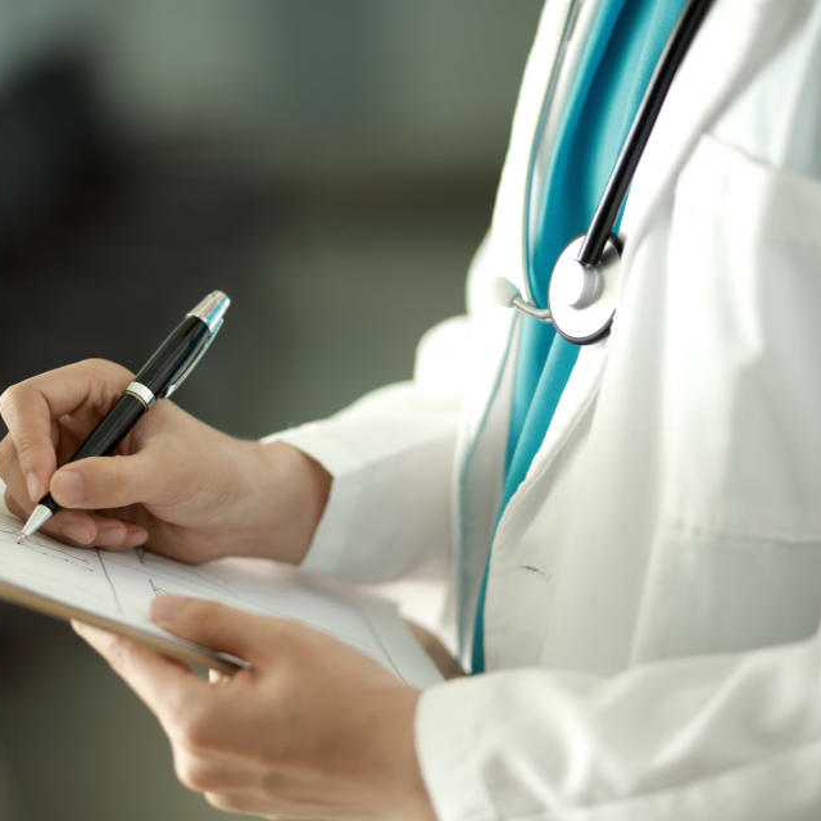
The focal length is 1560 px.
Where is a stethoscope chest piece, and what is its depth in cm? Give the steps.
Pixel: (585, 293)
Endpoints: (572, 341), (611, 235)
Size in the image = √((611 - 572)² + (341 - 235)²) = 113 px
Actual size ≈ 4.5 cm
Depth = focal length × actual size / size in the image = 1560 × 4.5 / 113 = 62.1 cm
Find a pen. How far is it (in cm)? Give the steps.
Pixel: (145, 391)
Endpoints: (17, 540), (225, 294)
Size in the image = √((225 - 17)² + (540 - 294)²) = 322 px
Actual size ≈ 14.1 cm
Depth = focal length × actual size / size in the image = 1560 × 14.1 / 322 = 68.3 cm
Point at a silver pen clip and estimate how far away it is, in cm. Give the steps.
Pixel: (213, 323)
Endpoints: (167, 398), (221, 291)
Size in the image = √((221 - 167)² + (398 - 291)²) = 120 px
Actual size ≈ 5.4 cm
Depth = focal length × actual size / size in the image = 1560 × 5.4 / 120 = 70.2 cm
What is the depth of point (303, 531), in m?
0.749
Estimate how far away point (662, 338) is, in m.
0.606
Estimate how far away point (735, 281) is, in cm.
57.3
